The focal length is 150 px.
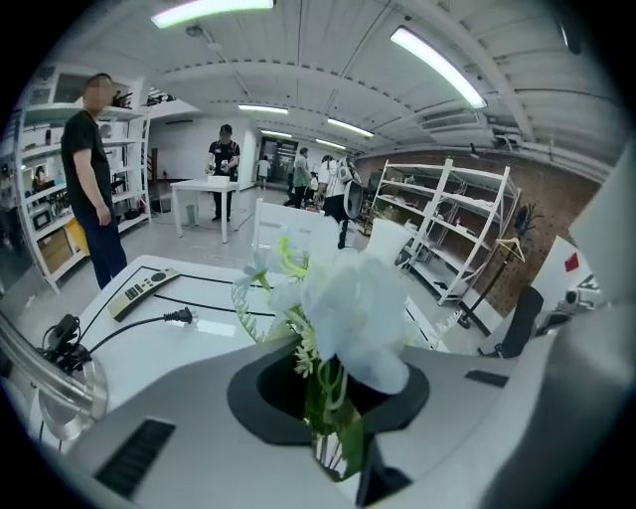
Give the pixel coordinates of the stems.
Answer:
[333, 413]

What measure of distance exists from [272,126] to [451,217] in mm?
6149

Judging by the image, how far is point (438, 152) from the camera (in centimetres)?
232.0

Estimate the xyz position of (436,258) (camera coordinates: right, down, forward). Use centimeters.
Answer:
(215.8, 2.8, 236.3)

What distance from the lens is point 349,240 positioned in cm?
267.4

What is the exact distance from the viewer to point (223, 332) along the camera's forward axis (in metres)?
0.20

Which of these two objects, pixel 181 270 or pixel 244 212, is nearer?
pixel 181 270

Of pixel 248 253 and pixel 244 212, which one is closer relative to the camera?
pixel 248 253

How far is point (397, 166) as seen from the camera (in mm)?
2904

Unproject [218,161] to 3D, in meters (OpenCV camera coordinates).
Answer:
(-1.590, -1.499, 1.830)

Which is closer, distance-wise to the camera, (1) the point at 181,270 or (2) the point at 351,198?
(1) the point at 181,270

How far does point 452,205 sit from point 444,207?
0.16 meters

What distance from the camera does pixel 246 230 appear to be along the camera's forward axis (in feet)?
7.79

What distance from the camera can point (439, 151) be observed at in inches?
90.30

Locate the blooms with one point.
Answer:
(349, 298)

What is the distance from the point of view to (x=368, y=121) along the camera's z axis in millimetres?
2938

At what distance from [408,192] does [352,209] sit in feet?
8.11

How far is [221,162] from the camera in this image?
73.36 inches

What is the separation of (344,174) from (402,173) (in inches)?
106.69
